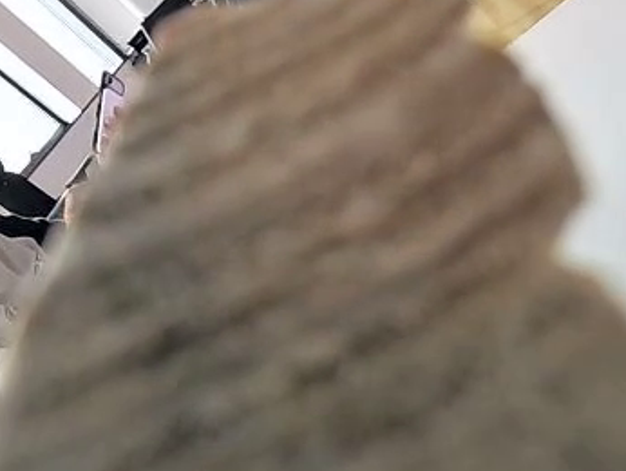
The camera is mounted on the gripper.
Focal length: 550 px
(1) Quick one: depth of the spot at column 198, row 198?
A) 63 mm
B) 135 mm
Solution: A
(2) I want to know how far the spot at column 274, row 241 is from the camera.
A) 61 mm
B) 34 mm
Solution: A
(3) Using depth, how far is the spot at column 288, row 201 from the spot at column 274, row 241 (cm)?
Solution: 0.5 cm.
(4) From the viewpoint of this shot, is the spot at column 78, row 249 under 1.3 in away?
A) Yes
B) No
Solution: B
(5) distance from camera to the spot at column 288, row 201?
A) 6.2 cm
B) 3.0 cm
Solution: A
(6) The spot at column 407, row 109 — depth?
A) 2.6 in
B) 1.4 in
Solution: A
